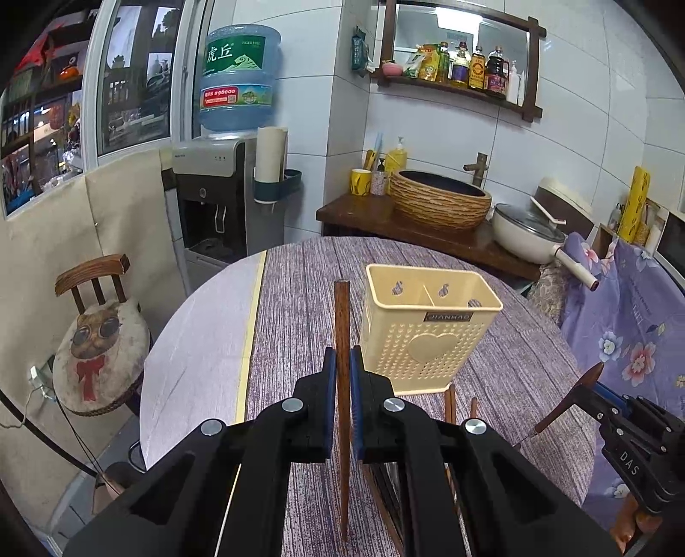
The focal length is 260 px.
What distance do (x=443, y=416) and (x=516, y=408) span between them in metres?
0.13

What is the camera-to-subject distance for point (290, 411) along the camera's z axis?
70 millimetres

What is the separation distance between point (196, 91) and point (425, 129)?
96.5 cm

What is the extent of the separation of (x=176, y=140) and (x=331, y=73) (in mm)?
602

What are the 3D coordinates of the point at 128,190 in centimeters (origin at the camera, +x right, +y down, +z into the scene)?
(-68.9, -31.0, 58.7)

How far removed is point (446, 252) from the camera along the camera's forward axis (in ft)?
2.53

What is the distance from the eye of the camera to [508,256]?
72.8 centimetres

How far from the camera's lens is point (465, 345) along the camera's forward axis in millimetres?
267

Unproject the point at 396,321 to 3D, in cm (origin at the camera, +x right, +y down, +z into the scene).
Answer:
(4.8, 3.1, 23.2)

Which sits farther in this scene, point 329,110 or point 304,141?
point 304,141

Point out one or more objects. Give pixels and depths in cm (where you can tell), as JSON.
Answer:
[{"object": "water dispenser", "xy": [223, 206]}, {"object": "cream perforated utensil holder", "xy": [428, 334], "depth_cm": 24.7}, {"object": "pan", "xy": [527, 232], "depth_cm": 63.8}, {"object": "cat cushion", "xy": [99, 339]}, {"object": "brown wooden chopstick", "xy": [341, 321]}, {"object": "woven basin", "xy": [441, 202], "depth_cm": 73.2}]

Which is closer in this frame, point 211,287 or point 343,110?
point 211,287

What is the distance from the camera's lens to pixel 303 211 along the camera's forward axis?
96.0cm

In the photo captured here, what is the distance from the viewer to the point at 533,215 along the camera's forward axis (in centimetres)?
75.8

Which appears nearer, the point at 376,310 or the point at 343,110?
the point at 376,310

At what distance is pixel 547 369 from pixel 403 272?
35.3 cm

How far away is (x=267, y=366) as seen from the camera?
33.4 cm

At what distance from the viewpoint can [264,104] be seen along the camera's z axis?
0.67 m
